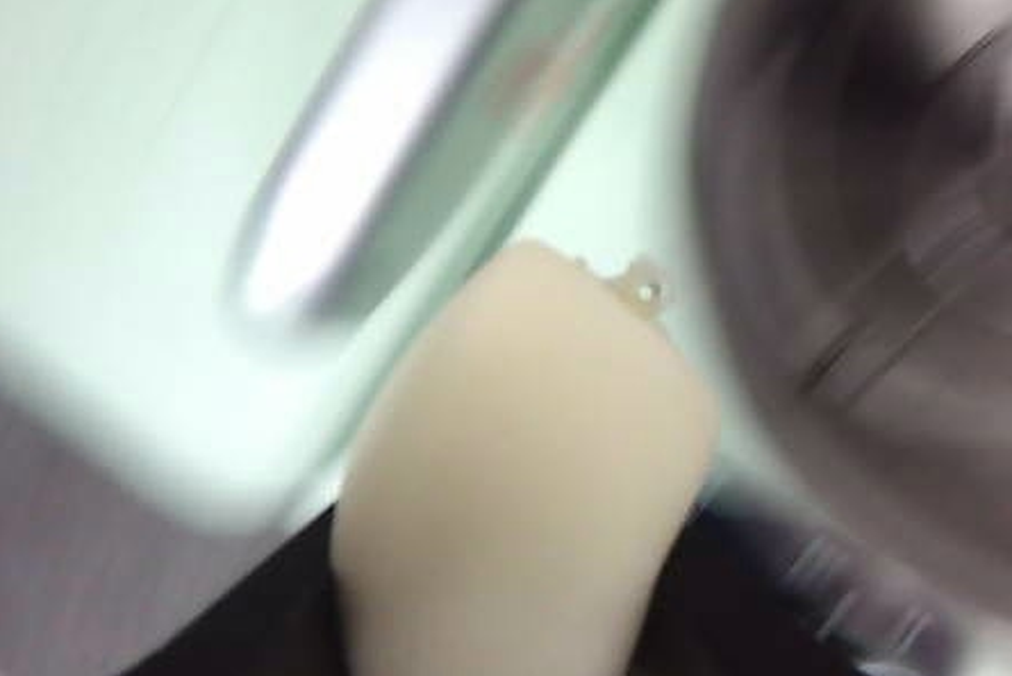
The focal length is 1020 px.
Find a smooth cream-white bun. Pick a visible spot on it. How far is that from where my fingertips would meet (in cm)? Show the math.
Where the fingertips would meet: at (492, 528), depth ≈ 12.3 cm
Smooth cream-white bun: at (528, 465), depth ≈ 10.3 cm
Ahead = object depth - fingertip depth = 10.3 - 12.3 = -2.0 cm
Right of the fingertips ≈ 0.3 cm
Down from the fingertips ≈ -1.1 cm
Total distance = √(ahead² + right² + down²) = √((-2.0)² + 0.3² + (-1.1)²) = 2.3 cm
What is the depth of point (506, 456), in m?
0.103
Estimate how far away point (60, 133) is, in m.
0.224
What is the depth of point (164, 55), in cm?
21.6
